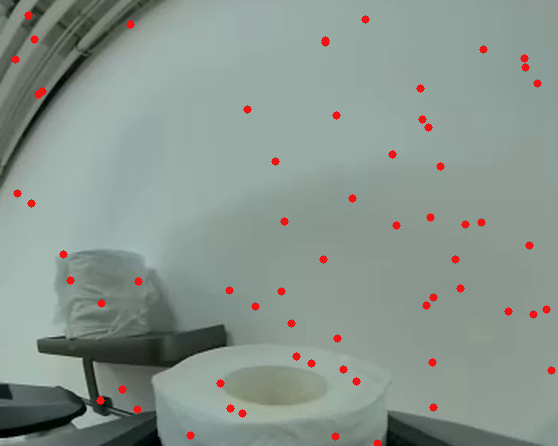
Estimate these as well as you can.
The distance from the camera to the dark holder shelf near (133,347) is 152 millimetres.
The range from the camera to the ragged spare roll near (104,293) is 215 millimetres.
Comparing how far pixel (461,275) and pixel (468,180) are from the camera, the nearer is pixel (461,275).
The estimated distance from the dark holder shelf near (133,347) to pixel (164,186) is 246 millimetres.
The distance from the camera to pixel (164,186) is 340 millimetres.
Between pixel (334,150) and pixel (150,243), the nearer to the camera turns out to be pixel (334,150).
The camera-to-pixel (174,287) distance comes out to 278 millimetres.
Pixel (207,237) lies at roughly 281 millimetres from the camera.
